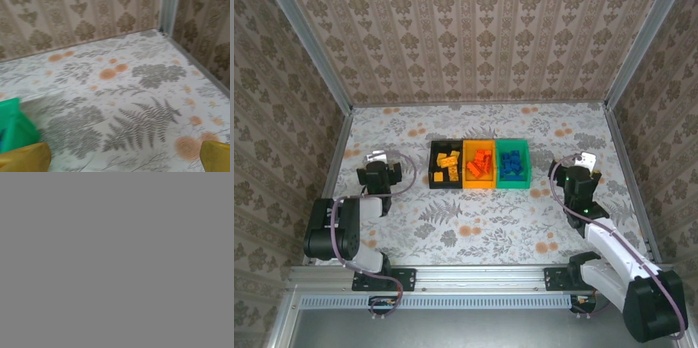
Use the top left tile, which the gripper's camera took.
> Is the green bin at (14,122) sitting left or right of the fingertips? Use a full sentence.
To line up with the green bin at (14,122), the gripper must shift left.
> Along the gripper's forward direction, how far do the fingertips have left to the green bin at (14,122)? Roughly is fine. Use a full sentence.
Measured along the approach axis, the fingertips are short of the green bin at (14,122) by 98 millimeters.
